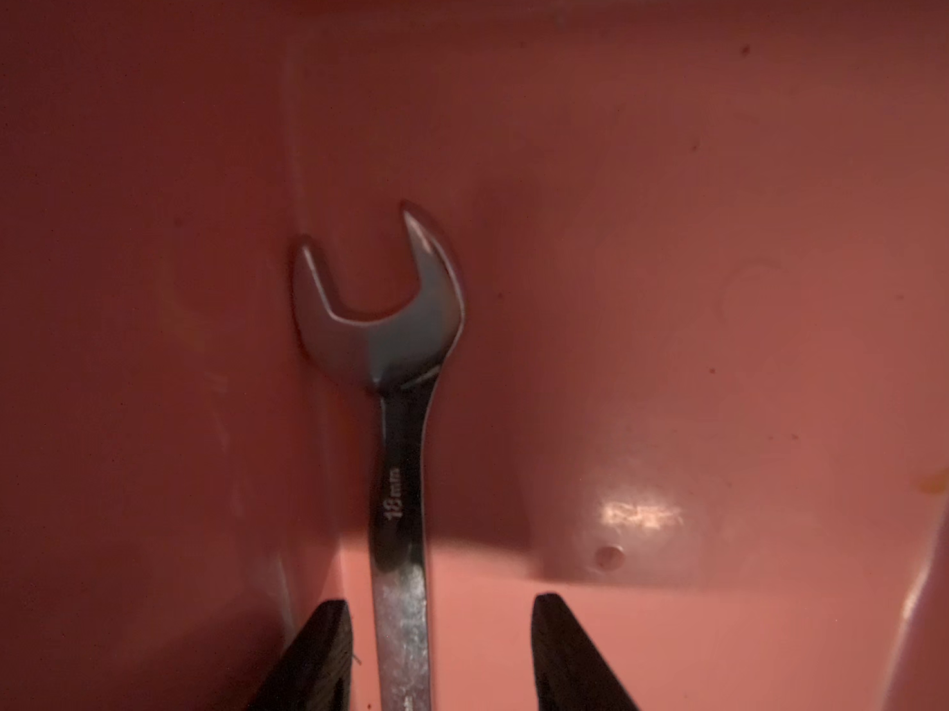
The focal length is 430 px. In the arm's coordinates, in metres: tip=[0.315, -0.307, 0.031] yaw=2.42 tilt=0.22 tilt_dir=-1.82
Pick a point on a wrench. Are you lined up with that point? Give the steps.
Wrench: at (399, 473)
Going straight down, the gripper lands at: (452, 536)
Offset right in the picture ≈ -0.013 m
Offset up in the picture ≈ 0.016 m
Picture right, in the arm's axes = (cos(yaw), sin(yaw)) = (cos(2.42), sin(2.42)) = (-0.751, 0.661)
Picture up, in the arm's axes = (-sin(yaw), cos(yaw)) = (-0.661, -0.751)
Move = offset right × picture right + offset up × picture up = -0.013 × (-0.751, 0.661) + 0.016 × (-0.661, -0.751) = (-0.001, -0.021) m
Goal = tip + move = (0.315, -0.307) + (-0.001, -0.021) = (0.314, -0.328) m
Distance to move = √((-0.001)² + (-0.021)²) = 0.021 m
Lined up (within 0.02 m)? 0.021 ≥ 0.02, so no
